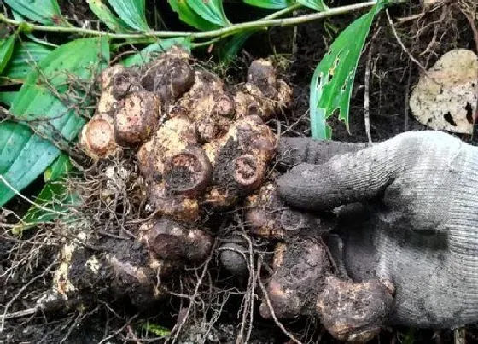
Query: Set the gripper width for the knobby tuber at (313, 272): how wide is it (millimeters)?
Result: roughly 55 millimeters
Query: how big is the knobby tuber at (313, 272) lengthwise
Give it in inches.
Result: roughly 3.5 inches
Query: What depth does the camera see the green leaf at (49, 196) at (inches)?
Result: roughly 20.2 inches
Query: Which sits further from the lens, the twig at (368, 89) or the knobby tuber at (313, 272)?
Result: the twig
